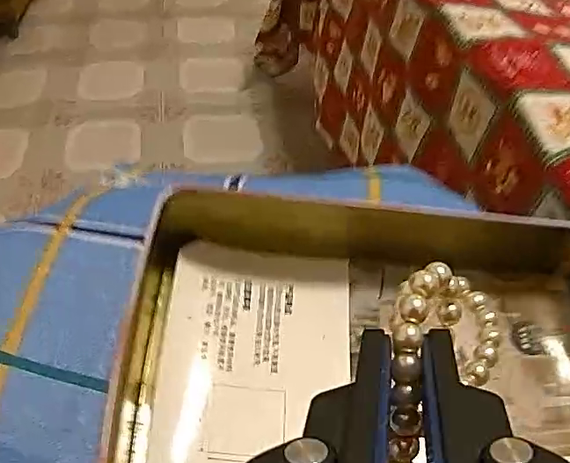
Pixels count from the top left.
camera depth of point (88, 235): 25 cm
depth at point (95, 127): 127 cm
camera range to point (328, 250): 25 cm
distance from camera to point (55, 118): 128 cm
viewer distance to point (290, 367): 22 cm
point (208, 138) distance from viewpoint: 129 cm
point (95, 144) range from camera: 123 cm
